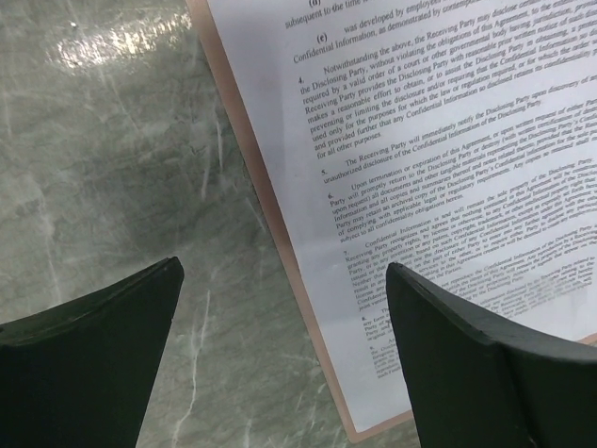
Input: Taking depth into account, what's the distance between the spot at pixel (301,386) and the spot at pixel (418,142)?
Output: approx. 6.3 inches
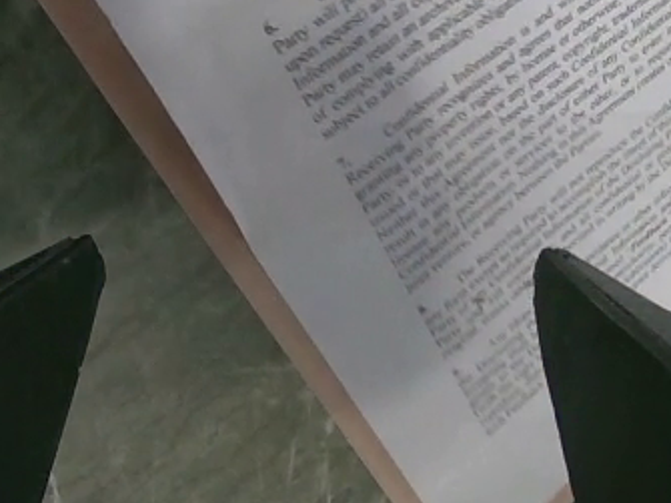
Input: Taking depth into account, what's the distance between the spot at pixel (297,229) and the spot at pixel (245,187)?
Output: approx. 0.7 inches
